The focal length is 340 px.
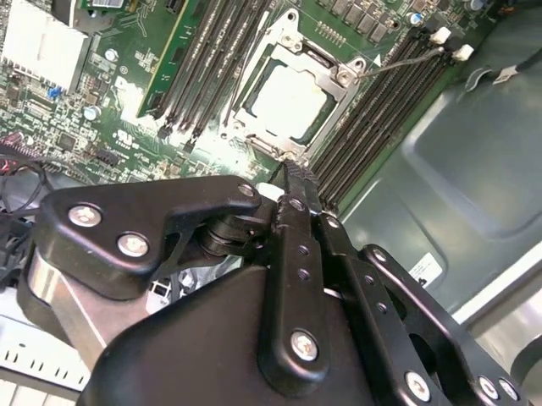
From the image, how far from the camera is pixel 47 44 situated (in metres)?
0.217

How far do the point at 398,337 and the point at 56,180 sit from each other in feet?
0.978

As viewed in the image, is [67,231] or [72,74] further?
[72,74]

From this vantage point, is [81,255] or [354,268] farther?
[354,268]

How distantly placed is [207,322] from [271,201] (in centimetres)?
6.7

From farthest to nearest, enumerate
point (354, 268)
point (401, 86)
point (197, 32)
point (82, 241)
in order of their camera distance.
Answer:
point (401, 86), point (197, 32), point (354, 268), point (82, 241)

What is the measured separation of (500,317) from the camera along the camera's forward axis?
140 mm

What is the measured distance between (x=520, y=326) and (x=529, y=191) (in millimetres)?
207

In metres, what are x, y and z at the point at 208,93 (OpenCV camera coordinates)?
(-0.043, -0.077, 0.238)

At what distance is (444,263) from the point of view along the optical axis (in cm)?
17.2

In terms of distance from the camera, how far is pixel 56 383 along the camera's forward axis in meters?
0.271

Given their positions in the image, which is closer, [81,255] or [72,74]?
[81,255]

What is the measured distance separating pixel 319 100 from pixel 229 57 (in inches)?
2.70

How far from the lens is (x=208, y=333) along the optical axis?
64 millimetres

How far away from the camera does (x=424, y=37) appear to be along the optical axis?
21.6cm

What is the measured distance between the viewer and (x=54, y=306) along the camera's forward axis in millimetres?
70

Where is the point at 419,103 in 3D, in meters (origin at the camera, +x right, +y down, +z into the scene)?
(0.110, -0.072, 0.244)

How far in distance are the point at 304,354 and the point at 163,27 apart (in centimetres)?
22.7

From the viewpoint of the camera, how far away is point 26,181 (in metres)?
0.276

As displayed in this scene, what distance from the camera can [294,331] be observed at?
65mm

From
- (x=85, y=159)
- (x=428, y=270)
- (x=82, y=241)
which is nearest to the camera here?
(x=82, y=241)

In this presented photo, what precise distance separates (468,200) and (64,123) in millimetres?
276

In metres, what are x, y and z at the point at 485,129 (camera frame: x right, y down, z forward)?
(0.125, -0.041, 0.192)
